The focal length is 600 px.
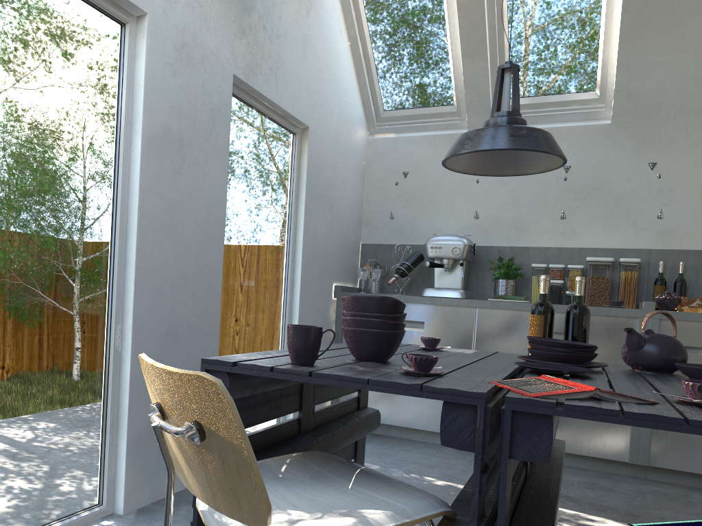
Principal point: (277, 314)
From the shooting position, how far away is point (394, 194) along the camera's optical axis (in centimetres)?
493

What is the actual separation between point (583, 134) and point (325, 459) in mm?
3685

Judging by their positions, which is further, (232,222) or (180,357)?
(232,222)

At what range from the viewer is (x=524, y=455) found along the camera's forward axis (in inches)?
52.0

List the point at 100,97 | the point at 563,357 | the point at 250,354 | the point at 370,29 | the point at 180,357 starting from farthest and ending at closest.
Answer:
the point at 370,29 > the point at 180,357 > the point at 100,97 > the point at 563,357 > the point at 250,354

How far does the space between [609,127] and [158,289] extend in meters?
3.50

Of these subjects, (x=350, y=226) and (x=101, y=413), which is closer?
(x=101, y=413)

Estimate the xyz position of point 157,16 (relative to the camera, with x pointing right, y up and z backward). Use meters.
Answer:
(-0.50, 1.27, -2.56)

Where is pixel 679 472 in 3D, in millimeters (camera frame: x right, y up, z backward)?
(2439, -964, -3652)

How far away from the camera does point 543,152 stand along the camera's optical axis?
78.6 inches

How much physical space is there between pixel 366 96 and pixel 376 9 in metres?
0.65

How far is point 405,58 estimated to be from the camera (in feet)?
15.1

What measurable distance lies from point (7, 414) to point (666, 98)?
173 inches

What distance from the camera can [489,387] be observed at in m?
1.45

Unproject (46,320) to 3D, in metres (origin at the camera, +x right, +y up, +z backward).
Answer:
(-0.86, -0.02, -2.25)

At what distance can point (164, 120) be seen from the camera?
8.68 feet

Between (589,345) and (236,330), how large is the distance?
6.29 feet

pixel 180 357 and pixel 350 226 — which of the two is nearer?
pixel 180 357

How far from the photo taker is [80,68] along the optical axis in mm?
2320

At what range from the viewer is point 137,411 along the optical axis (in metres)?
2.61

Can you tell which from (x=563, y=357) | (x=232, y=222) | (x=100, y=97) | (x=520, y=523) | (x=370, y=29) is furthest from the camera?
(x=370, y=29)

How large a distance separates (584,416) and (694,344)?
2938mm

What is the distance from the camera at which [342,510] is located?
1.45 meters
